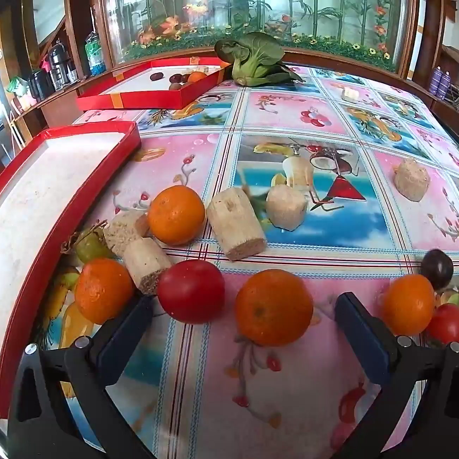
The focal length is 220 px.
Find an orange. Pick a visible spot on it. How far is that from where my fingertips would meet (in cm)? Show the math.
Where the fingertips would meet: at (242, 288), depth: about 13.1 cm
Orange: at (273, 307), depth: about 8.5 cm
Forward = object depth - fingertip depth = 8.5 - 13.1 = -4.6 cm
Right of the fingertips: about 1.3 cm
Down from the fingertips: about -0.4 cm
Distance = sqrt(forward^2 + right^2 + down^2) = sqrt((-4.6)^2 + 1.3^2 + (-0.4)^2) = 4.8 cm
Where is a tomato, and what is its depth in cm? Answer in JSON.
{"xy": [190, 291], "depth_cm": 9.1}
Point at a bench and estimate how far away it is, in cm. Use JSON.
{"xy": [348, 60], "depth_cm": 82.5}
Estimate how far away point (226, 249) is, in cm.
11.2
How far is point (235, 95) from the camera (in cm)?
28.8
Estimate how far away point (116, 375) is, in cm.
6.1
